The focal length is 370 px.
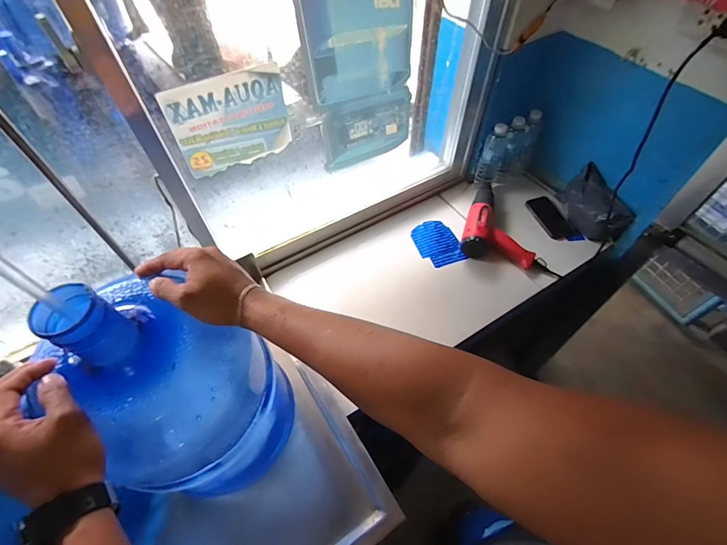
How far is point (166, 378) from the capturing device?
490 mm

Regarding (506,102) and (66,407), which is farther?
(506,102)

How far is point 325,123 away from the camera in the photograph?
75.1cm

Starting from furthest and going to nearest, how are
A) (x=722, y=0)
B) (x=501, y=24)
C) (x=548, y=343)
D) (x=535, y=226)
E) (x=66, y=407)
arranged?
1. (x=548, y=343)
2. (x=535, y=226)
3. (x=501, y=24)
4. (x=722, y=0)
5. (x=66, y=407)

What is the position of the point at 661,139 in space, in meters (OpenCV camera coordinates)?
(0.628, -0.281, 0.772)

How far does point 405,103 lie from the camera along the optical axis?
2.706ft

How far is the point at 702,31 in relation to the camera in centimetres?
65.5

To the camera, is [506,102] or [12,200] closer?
[12,200]

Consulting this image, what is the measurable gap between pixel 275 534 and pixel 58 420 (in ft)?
1.553

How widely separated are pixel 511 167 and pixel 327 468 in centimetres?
97.9

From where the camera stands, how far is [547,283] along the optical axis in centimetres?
92.5

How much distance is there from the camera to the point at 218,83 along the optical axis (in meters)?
0.593

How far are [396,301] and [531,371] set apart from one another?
87.9 centimetres

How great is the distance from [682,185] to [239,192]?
938 mm

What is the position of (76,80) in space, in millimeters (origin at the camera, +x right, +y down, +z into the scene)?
(-409, -274, 522)

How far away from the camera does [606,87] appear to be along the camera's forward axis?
2.915 feet

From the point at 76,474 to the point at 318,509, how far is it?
44.8 centimetres

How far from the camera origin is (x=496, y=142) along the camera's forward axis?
3.333ft

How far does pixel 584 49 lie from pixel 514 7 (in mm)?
228

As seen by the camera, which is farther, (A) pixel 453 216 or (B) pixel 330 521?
(A) pixel 453 216

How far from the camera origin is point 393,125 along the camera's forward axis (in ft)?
2.800

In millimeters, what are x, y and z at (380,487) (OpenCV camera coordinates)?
(30, 377, 641)

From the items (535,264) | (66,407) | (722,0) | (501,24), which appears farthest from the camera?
(535,264)
